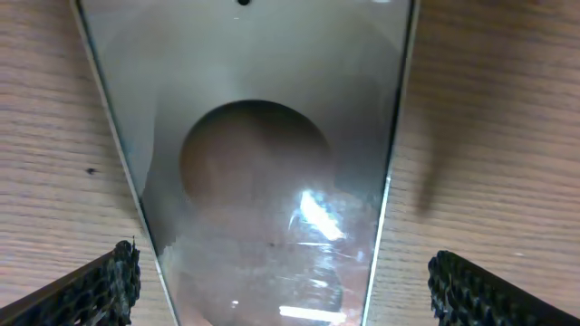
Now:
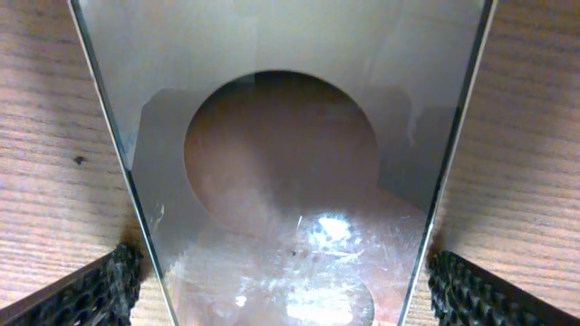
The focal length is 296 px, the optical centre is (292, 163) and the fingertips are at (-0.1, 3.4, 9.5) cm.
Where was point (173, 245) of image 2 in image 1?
[171, 241]
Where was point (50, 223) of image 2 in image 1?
[65, 225]
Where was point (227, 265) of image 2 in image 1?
[216, 258]
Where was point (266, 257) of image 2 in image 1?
[250, 249]
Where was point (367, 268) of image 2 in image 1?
[333, 255]
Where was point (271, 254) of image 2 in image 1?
[253, 247]
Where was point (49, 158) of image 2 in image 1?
[65, 170]
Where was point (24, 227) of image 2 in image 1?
[42, 229]
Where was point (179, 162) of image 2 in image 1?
[176, 172]
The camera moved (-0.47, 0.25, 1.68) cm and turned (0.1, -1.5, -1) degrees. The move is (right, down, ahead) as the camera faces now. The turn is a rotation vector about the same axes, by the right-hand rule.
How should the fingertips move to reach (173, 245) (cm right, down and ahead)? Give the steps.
Match in image 1: (171, 241)
Lens distortion: small
Without the rotation = (171, 241) rotated by (-0.1, 1.5, 1) degrees = (179, 239)
Parallax in x = 179 - 173 = 6 px, too small to triangulate
Depth: about 9.2 cm
Right of the camera = (x - centre x) * depth / focal length = (173 - 292) * 9.2 / 296 = -3.7 cm
Down from the camera = (y - centre y) * depth / focal length = (245 - 163) * 9.2 / 296 = 2.5 cm
From the fingertips = (right, down, depth) - fingertips = (-3.7, 2.5, 9.2) - (-0.1, 3.4, 9.5) = (-3.6, -0.9, -0.3) cm
Between the fingers? maybe
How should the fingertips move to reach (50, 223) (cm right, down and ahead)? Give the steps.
Match in image 1: (65, 225)
Lens distortion: small
Without the rotation = (65, 225) rotated by (-0.1, 1.5, 1) degrees = (76, 221)
Parallax in x = 76 - 50 = 26 px
Pixels from centre = 76 - 292 = -216 px
Depth = (focal length * move right - pixels from centre * move ahead) / parallax = (296 * (-0.47) - (-216) * 1.68) / 26 = (-139.12 - (-362.88)) / 26 = 223.76 / 26 = 8.6 cm
Right of the camera: about -7.2 cm
Down from the camera: about 1.8 cm
From the fingertips = (right, down, depth) - fingertips = (-7.2, 1.8, 8.6) - (-0.1, 3.4, 9.5) = (-7.1, -1.6, -0.9) cm
Between the fingers? no
